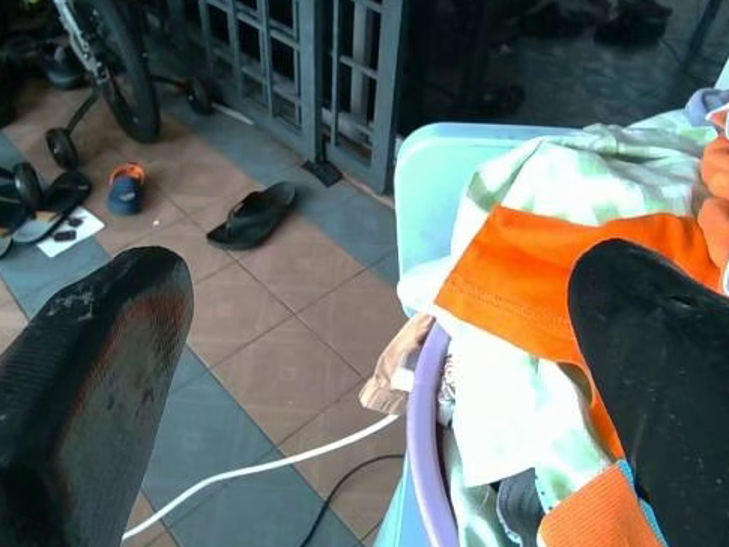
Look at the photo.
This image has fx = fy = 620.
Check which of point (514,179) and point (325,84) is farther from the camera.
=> Point (325,84)
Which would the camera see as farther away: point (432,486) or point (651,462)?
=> Point (432,486)
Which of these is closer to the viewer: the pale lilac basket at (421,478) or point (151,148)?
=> The pale lilac basket at (421,478)
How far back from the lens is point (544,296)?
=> Approx. 25.6cm
